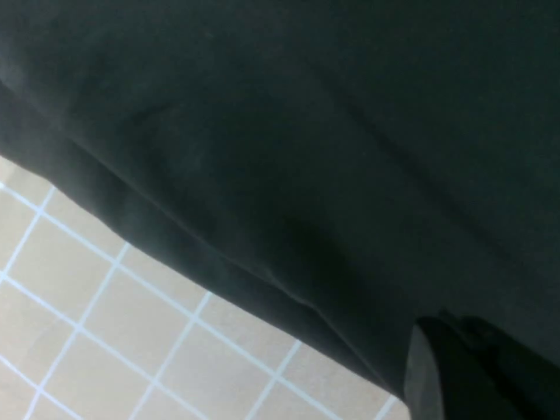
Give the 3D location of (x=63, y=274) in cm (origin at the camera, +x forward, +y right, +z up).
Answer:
(26.7, -11.1, -3.3)

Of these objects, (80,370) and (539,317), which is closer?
(539,317)

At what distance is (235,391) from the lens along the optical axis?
251 mm

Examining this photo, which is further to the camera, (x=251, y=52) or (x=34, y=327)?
(x=34, y=327)

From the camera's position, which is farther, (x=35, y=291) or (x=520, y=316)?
(x=35, y=291)

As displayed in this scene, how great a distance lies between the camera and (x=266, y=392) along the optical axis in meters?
0.248

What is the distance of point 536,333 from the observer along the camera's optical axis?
218mm

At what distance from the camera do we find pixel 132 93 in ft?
0.746

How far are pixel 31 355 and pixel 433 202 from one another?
0.216m

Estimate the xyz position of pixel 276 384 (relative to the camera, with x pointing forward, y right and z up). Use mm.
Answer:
(247, -2, -82)

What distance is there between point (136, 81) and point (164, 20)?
29 mm

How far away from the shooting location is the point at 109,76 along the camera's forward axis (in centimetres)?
22.9

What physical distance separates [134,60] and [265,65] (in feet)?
0.187

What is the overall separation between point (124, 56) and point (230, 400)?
0.165 meters

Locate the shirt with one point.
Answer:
(309, 145)

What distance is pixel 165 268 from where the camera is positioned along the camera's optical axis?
255 mm

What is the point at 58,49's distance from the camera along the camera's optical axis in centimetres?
23.3

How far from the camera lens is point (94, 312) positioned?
10.41 inches
